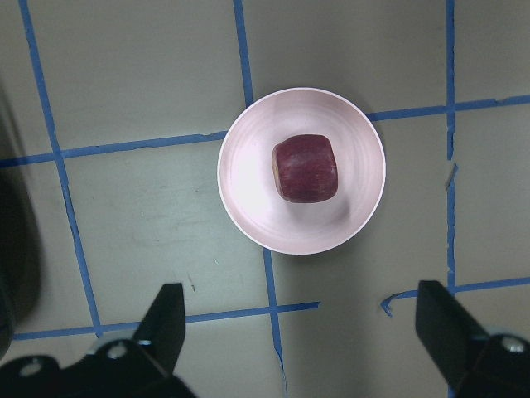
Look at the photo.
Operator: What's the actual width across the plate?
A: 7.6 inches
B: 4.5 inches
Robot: A
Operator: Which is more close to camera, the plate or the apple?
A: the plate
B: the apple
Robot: B
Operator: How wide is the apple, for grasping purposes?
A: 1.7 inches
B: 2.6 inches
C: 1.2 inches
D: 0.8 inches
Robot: B
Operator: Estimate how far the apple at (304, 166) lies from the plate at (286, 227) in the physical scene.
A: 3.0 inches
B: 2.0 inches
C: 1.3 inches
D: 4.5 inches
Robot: D
